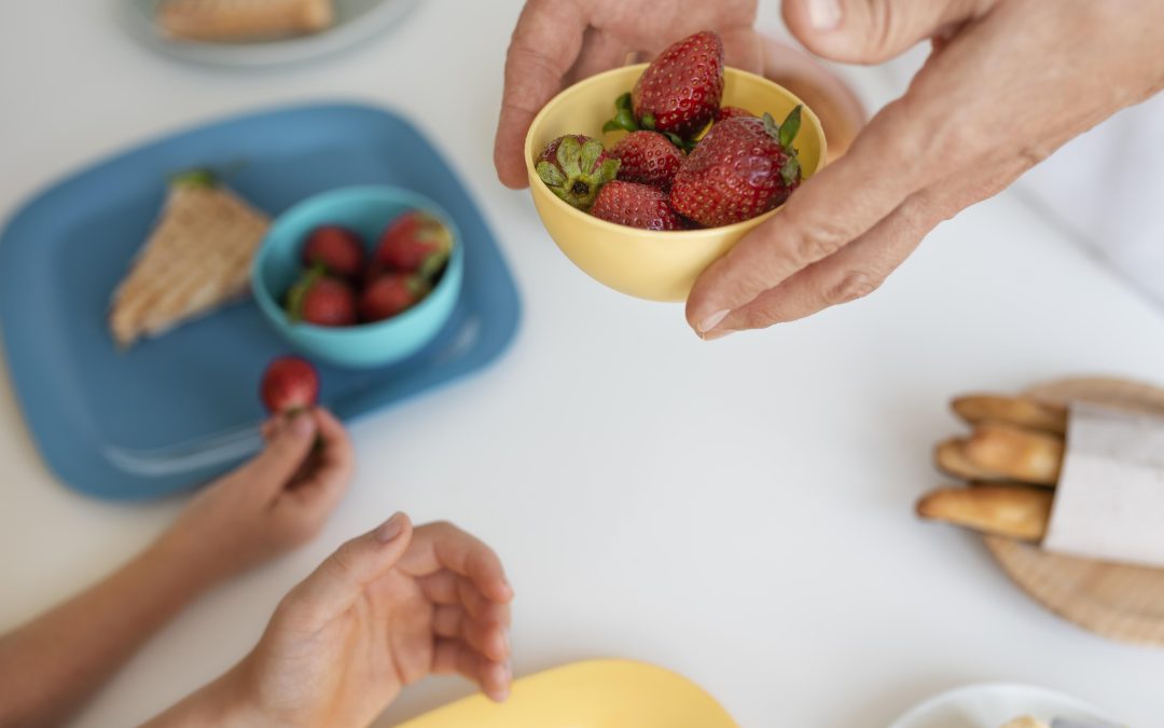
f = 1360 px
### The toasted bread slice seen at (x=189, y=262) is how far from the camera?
~0.785 metres

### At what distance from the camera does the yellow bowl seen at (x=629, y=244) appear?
~0.501 metres

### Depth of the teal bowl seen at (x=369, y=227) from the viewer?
~0.797 metres

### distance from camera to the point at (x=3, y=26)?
~0.962 metres

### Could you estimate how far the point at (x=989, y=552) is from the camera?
~0.673 metres

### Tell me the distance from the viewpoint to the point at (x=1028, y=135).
~0.496 metres

